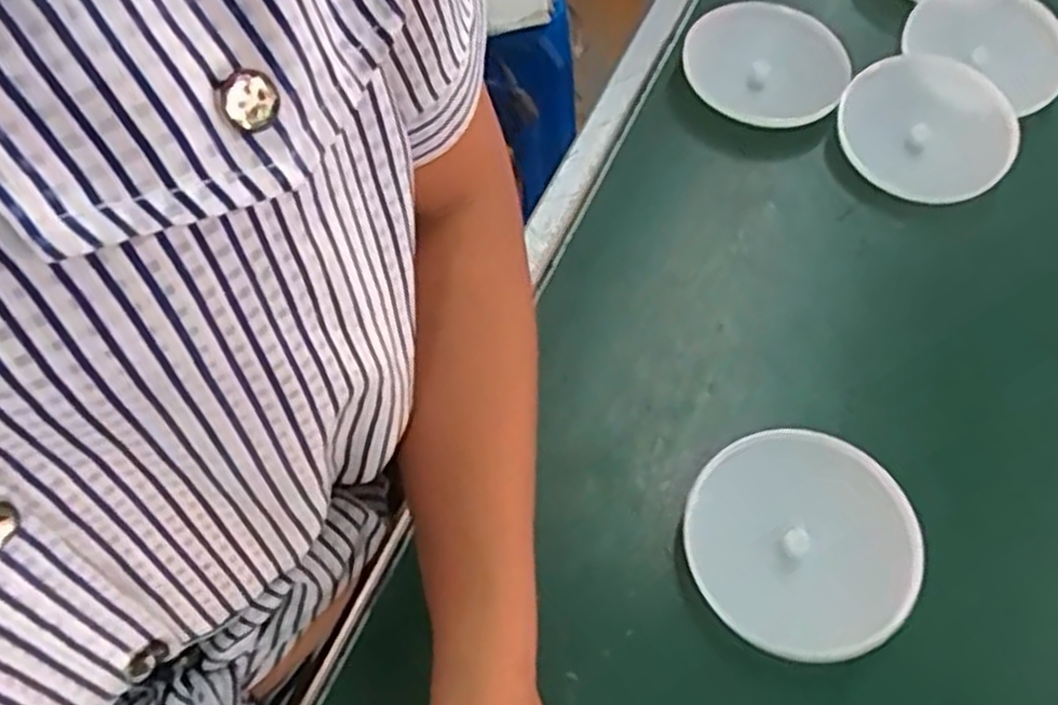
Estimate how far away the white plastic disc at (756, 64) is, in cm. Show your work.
Edge pixels: (681, 64), (851, 64)
Physical span ≈ 11.8 cm
Span in pixels = 851 − 681 = 170 px
Focal length ≈ 840 px
Depth = focal length × physical span / span in pixels = 840 × 11.8 / 170 = 58.3 cm
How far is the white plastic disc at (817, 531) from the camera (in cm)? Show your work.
Edge pixels: (682, 546), (924, 546)
Physical span ≈ 12.2 cm
Span in pixels = 924 − 682 = 242 px
Depth = focal length × physical span / span in pixels = 840 × 12.2 / 242 = 42.3 cm
